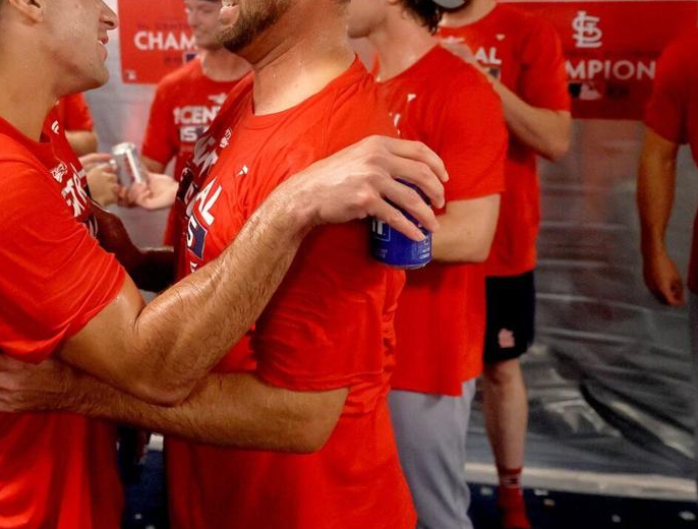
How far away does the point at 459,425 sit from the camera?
229 centimetres

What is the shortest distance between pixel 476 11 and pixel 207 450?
87.8 inches

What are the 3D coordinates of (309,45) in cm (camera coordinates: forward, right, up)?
(137, -6, 32)

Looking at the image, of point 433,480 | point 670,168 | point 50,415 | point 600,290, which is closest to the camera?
point 50,415

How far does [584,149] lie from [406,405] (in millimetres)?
1638

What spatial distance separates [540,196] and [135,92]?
1640mm

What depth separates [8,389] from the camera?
120 cm

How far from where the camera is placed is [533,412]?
3727 mm

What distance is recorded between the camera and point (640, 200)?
122 inches

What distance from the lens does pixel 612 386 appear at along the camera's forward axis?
144 inches

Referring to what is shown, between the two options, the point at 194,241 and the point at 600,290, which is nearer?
the point at 194,241

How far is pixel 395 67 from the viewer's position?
2.32 m

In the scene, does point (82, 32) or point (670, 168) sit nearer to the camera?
point (82, 32)

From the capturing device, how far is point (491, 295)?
319 cm

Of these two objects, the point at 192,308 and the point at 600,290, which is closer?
the point at 192,308

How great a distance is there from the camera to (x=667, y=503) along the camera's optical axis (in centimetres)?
358

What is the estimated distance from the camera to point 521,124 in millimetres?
2967

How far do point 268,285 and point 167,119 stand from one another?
2353 mm

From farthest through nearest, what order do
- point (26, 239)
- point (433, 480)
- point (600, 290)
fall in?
point (600, 290) → point (433, 480) → point (26, 239)

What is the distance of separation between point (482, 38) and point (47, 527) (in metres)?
2.32

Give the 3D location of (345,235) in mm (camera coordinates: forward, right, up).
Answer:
(1184, -5, 37)

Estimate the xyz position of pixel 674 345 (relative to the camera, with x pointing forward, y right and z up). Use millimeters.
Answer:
(3588, 1190, -295)

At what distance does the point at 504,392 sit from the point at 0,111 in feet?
7.57
